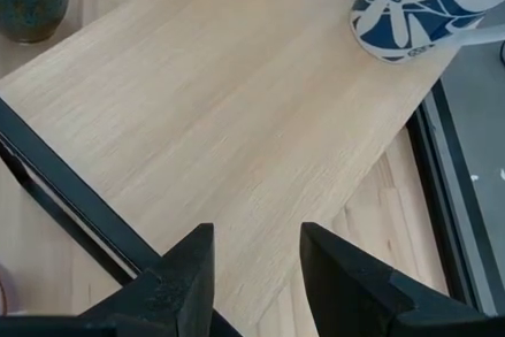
### How big is the sideways gap from the hand to the white mug near 425,1, and which way?
A. 11 centimetres to the right B. 11 centimetres to the left
A

### How far ahead of your fingertips is the white mug near 425,1, counting only the way the gripper faces?
A. 42 centimetres B. 16 centimetres C. 26 centimetres
B

### In the gripper's frame, where vertically is the white mug near 425,1 compared with the gripper's line of pointing?
A. 7 centimetres up B. 7 centimetres down
A

